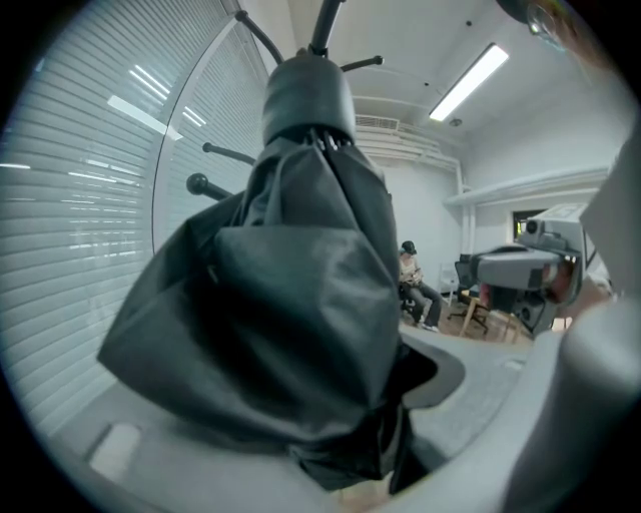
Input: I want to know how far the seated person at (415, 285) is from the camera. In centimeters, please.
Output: 213 centimeters
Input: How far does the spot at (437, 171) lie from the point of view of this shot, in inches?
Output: 103 inches
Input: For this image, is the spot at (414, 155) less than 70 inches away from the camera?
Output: No
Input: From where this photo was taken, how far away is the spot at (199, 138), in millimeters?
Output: 399 millimeters
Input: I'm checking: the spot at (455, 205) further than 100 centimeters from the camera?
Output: Yes
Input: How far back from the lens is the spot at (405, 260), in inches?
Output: 88 inches
